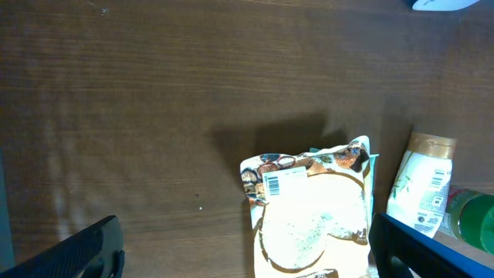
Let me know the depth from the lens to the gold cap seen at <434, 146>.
The depth is 12 in.
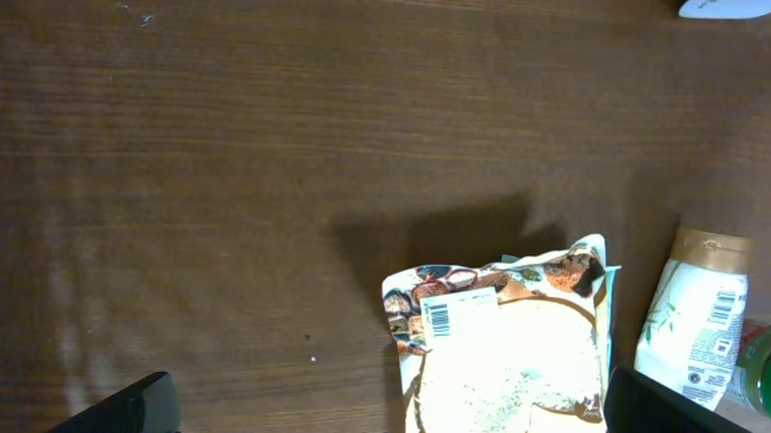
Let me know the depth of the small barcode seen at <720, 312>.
The depth is 12 in.
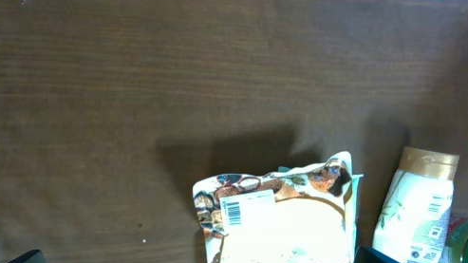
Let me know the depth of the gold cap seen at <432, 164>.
The depth is 12 in.
